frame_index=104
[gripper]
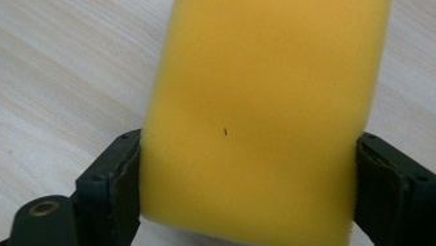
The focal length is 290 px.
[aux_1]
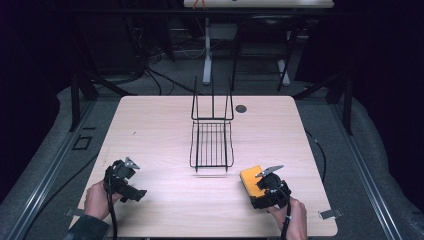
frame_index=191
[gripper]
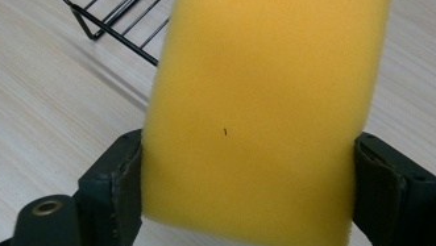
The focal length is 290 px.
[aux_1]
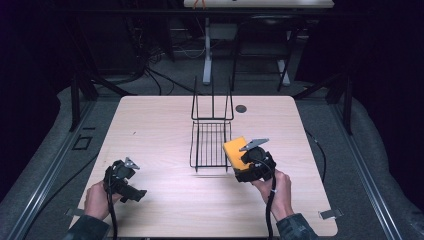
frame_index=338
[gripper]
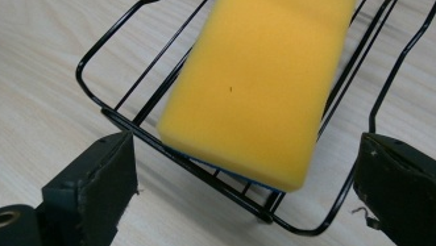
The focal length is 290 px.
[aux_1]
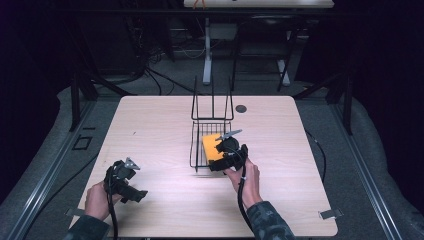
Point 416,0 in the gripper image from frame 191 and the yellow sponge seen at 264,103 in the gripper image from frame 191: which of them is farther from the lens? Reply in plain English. Looks like point 416,0 in the gripper image from frame 191.
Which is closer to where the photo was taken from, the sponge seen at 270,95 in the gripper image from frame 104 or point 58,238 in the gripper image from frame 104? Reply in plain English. Point 58,238 in the gripper image from frame 104 is the nearer one.
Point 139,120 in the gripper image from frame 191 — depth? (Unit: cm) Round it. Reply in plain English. The camera is 22 centimeters from point 139,120 in the gripper image from frame 191.
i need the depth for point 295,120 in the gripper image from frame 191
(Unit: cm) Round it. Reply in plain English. The camera is 9 centimeters from point 295,120 in the gripper image from frame 191.
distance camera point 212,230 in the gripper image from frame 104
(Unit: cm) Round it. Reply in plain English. Its depth is about 9 centimeters.
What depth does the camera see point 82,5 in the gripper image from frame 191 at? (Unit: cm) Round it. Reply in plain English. Its depth is about 25 centimeters.
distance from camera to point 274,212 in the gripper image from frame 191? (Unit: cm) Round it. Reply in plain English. I'd say 9 centimeters.
